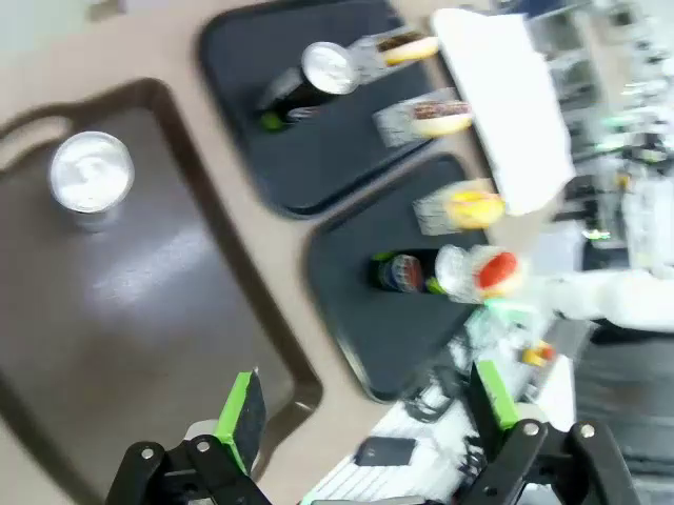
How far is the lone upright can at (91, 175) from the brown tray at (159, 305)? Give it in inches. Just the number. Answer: 6.3
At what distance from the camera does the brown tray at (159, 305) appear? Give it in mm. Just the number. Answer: 327
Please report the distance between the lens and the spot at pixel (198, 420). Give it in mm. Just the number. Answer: 340
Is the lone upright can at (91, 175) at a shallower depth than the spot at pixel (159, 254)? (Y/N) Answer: Y
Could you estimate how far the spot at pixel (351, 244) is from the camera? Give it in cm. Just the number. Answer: 46.5
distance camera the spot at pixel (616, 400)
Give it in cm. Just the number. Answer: 234.2
